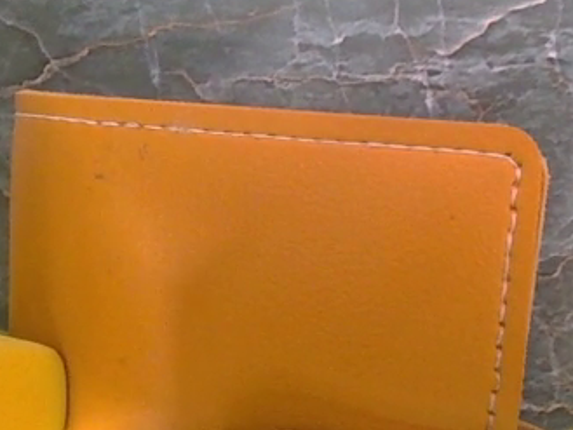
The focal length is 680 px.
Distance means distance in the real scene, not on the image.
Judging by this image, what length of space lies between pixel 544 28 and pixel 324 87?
33mm

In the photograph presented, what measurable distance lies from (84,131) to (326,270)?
3.8cm

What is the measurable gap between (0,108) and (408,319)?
0.075m

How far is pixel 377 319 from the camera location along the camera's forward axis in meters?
0.086

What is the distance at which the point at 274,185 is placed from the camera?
0.088 meters

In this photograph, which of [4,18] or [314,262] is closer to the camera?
[314,262]

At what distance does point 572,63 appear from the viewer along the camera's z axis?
0.092 meters

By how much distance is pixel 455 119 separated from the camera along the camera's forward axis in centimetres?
9.7

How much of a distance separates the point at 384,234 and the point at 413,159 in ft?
0.033

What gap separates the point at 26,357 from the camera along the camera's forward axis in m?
0.095

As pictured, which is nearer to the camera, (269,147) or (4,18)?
(269,147)

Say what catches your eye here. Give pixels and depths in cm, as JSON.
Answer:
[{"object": "card holder", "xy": [263, 281], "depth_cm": 9.0}]

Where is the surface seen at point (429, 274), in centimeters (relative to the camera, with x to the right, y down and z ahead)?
(1.8, 0.7, 8.3)

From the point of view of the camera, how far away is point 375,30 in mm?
99

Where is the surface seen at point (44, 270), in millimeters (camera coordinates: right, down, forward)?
(-33, 8, 101)

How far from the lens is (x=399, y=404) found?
0.086m

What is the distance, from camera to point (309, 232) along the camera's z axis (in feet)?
0.286
